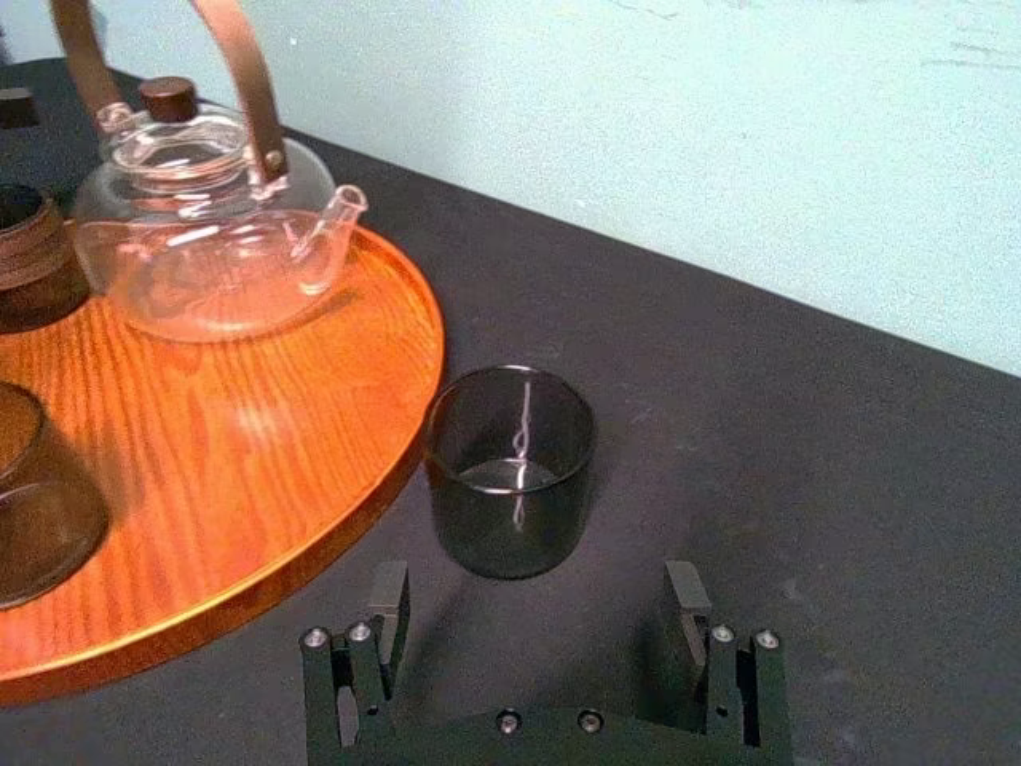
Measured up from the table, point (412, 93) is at 6.1 cm.
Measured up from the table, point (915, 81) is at 13.2 cm.
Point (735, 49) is 13.2 cm above the table.
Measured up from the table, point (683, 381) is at 0.0 cm.
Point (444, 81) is 7.7 cm above the table.
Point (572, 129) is 6.6 cm above the table.
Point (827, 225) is 4.8 cm above the table.
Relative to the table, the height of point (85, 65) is 12.7 cm.
